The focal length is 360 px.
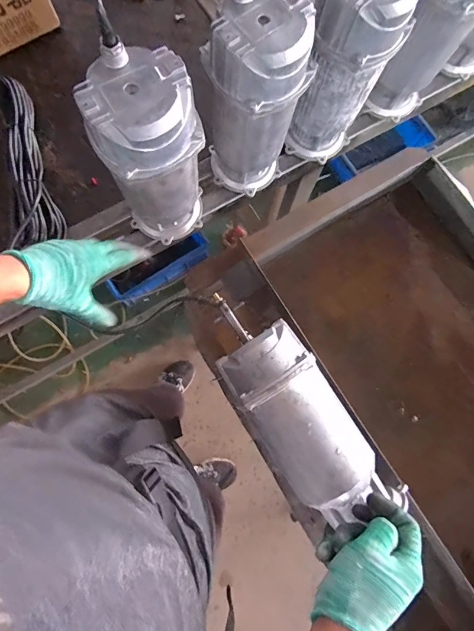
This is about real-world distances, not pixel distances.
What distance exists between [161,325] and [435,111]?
1623 millimetres

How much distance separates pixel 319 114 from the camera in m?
0.577

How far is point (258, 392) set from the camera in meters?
0.486

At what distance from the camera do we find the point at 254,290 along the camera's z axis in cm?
64.1

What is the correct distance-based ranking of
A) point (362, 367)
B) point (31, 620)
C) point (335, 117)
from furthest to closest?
point (362, 367) → point (335, 117) → point (31, 620)

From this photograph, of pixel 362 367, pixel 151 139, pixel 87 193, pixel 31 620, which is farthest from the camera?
pixel 362 367

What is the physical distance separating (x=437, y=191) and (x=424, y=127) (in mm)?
1093

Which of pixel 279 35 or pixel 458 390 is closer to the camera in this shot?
pixel 279 35

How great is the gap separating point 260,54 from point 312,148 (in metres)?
0.315

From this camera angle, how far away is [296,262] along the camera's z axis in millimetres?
817

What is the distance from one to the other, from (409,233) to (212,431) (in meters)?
0.991

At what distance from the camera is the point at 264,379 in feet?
1.588

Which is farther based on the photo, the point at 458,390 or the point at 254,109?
the point at 458,390

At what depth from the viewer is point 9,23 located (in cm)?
66.6

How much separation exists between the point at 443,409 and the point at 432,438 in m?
0.060

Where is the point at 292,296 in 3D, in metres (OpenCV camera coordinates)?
(0.128, -0.046, 0.835)

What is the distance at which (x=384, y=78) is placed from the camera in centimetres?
63.6

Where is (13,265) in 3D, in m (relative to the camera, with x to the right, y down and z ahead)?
(-0.252, -0.057, 0.399)

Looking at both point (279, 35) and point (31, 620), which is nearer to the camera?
point (31, 620)

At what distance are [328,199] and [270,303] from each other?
225 mm

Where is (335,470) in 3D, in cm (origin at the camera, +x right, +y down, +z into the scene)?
(12.5, 19.6, 47.3)

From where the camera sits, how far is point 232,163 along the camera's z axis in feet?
1.948

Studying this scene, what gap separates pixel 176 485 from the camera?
0.413m
